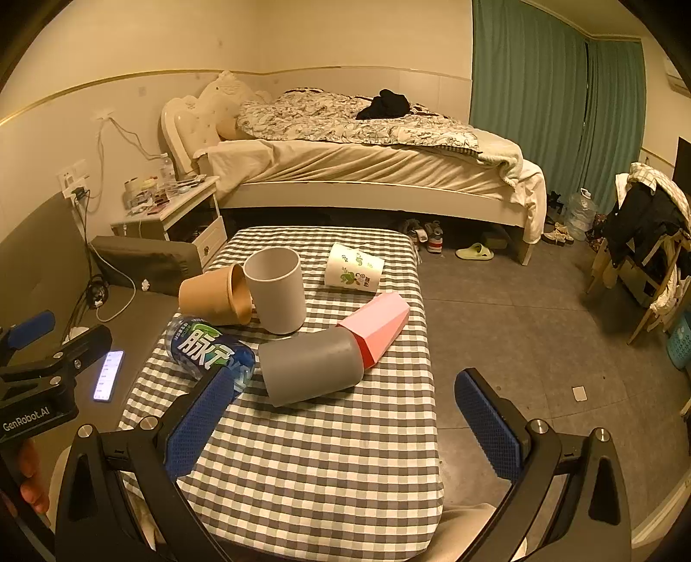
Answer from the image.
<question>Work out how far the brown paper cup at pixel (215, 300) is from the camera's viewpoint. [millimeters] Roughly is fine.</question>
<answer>around 315 mm</answer>
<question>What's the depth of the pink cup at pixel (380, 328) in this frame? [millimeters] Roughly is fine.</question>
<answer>around 296 mm</answer>
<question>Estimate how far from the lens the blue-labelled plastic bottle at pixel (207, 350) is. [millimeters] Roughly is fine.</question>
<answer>around 255 mm</answer>
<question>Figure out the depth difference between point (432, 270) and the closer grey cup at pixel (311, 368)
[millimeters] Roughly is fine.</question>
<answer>around 1056 mm</answer>
